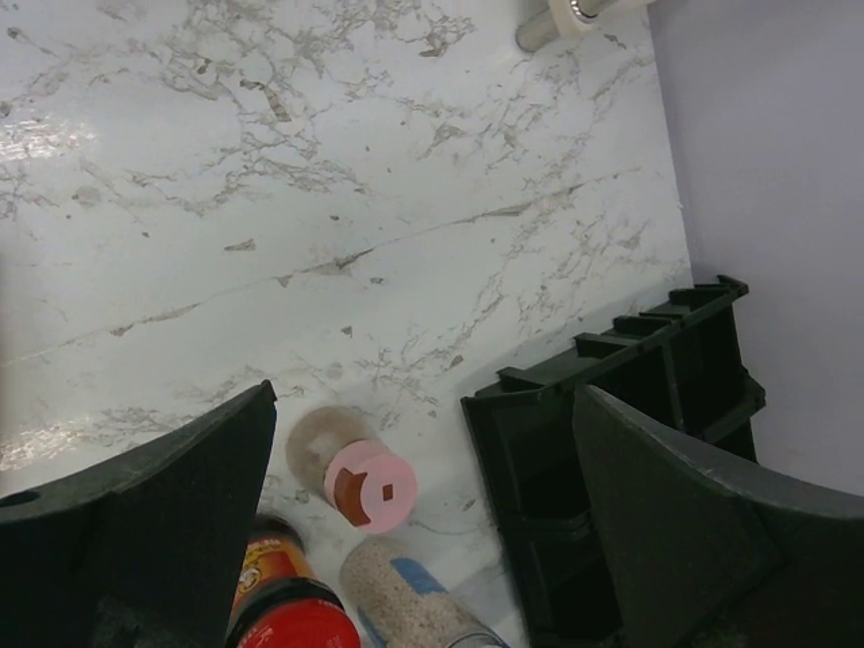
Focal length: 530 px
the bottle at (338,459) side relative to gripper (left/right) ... Left
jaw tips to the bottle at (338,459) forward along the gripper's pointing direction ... 64 millimetres
